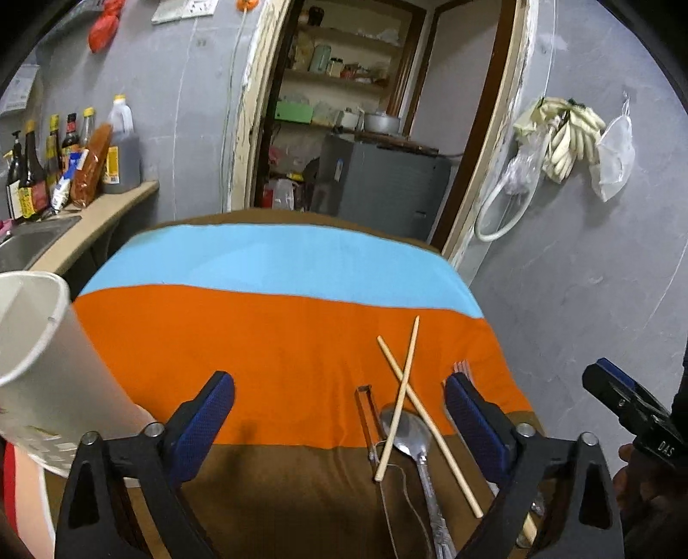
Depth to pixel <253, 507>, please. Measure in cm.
About 11.6 centimetres.
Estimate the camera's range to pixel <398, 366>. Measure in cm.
The camera is 22.9 centimetres from pixel <398, 366>.
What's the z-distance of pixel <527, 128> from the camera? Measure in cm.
Roughly 48.5 centimetres from the viewpoint.
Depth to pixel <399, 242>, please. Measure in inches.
16.9 inches, roughly.
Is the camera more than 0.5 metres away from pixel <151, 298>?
no
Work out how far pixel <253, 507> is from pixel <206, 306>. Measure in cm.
It's about 17.7 centimetres.
